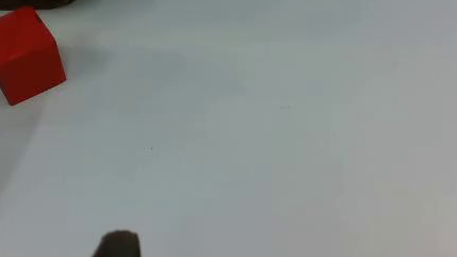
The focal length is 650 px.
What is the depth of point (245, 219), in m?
0.43
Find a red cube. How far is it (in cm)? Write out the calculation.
Pixel: (18, 46)
Edge pixels: (4, 15), (40, 92)
Size in pixels = sqrt((40 - 4)**2 + (92 - 15)**2) = 85 px
Actual size ~ 6.6 cm
Depth = focal length * actual size / size in pixels = 650 * 6.6 / 85 = 50.5 cm
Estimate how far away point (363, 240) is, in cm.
41.8
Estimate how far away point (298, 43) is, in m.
0.54
